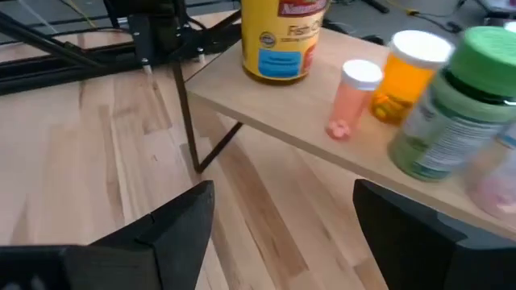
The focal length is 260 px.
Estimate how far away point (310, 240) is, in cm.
31.2
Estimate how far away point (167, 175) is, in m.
0.36
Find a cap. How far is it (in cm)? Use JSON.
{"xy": [482, 60], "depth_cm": 13.9}
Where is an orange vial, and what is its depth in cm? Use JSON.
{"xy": [363, 76], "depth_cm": 18.3}
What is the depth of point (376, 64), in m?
0.30
